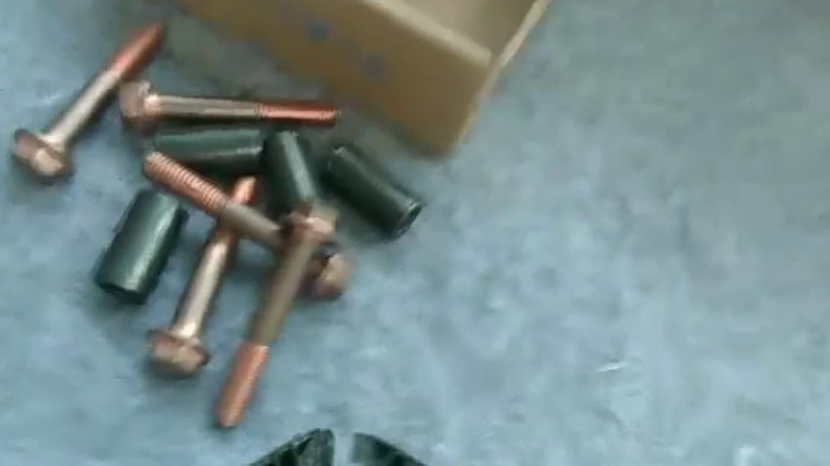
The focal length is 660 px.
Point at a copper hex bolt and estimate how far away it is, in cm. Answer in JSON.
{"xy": [311, 228], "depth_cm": 20.1}
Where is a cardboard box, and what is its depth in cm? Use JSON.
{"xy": [415, 46], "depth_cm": 20.5}
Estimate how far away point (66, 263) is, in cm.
21.1
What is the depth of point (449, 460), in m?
0.209
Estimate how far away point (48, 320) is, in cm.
20.4
